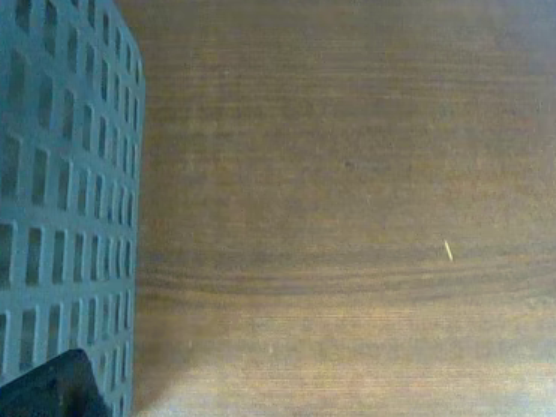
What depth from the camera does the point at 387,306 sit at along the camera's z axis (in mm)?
398

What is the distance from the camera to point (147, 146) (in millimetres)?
441

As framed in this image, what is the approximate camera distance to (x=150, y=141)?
0.441 m

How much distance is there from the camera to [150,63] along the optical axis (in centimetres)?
45.0

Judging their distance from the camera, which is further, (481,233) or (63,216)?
(481,233)

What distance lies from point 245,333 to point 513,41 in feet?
1.143

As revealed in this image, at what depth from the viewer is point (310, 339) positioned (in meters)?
0.402

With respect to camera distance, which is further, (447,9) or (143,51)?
(143,51)

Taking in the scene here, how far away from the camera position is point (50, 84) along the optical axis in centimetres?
26.0

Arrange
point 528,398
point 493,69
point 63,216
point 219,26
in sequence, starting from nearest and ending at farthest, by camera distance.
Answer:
1. point 63,216
2. point 528,398
3. point 493,69
4. point 219,26

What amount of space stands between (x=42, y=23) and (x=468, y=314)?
0.353m

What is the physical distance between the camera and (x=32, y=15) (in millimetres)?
240

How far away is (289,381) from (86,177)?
0.222 meters

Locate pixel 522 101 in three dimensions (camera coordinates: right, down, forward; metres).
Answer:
(0.216, -0.095, 0.405)

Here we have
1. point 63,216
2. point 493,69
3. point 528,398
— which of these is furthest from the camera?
point 493,69

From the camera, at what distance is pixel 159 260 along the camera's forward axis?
1.398 ft

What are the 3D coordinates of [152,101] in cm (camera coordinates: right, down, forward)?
(-10.9, -9.5, 44.6)

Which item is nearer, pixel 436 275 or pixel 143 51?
pixel 436 275

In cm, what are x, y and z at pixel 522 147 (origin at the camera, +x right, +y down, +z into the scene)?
(21.3, -5.3, 40.0)

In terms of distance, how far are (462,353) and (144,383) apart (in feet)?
0.858

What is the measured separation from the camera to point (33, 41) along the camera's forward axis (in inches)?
9.52

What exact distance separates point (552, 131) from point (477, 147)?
0.226 ft

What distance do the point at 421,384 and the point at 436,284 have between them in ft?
0.270
